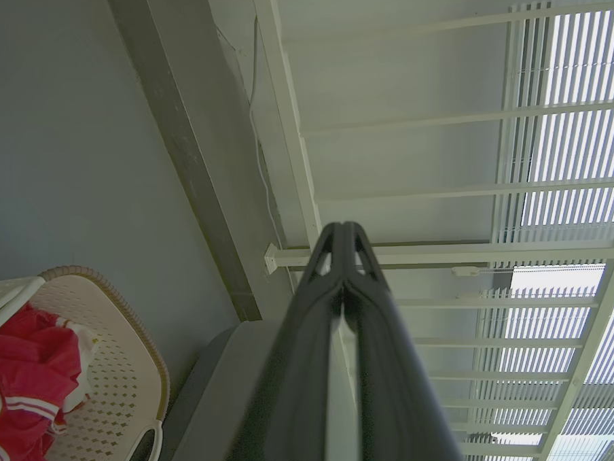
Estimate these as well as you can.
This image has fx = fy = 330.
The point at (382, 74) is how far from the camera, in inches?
~35.2 in
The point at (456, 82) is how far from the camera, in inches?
~34.1 in
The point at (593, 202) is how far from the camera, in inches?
~33.1 in
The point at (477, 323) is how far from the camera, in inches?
~43.0 in
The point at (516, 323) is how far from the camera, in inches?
~41.8 in
